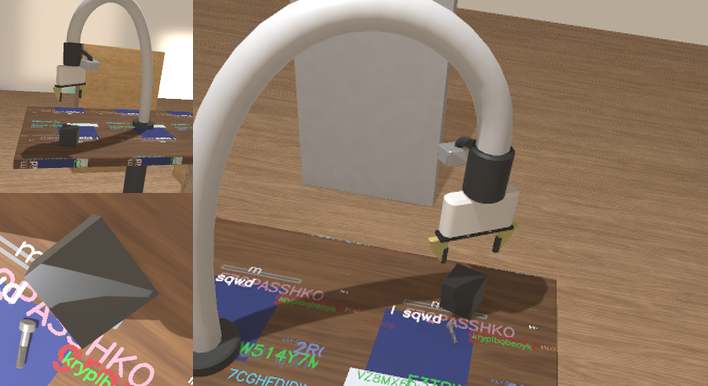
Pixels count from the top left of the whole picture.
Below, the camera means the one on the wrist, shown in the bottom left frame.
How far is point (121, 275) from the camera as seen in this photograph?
0.198 meters

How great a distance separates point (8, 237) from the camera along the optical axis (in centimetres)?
23.9

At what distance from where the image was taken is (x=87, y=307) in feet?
0.656

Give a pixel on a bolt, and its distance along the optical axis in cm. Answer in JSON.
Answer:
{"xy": [24, 339], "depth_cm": 24.8}

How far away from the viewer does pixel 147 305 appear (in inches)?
10.21

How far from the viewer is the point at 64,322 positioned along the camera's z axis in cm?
20.1

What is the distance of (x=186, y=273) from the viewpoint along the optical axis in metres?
0.256

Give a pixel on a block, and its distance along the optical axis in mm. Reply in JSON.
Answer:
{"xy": [89, 281], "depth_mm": 197}

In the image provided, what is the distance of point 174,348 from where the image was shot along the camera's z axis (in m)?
0.269

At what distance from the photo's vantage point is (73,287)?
197mm
